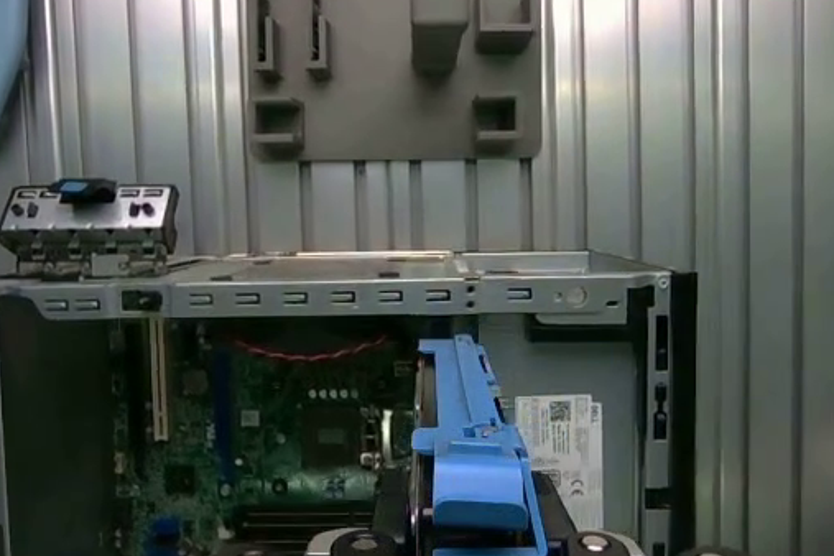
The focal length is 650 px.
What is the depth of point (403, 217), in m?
0.472
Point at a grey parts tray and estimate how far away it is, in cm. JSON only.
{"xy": [395, 45], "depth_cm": 45.9}
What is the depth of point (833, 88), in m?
0.470
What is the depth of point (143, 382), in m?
0.458
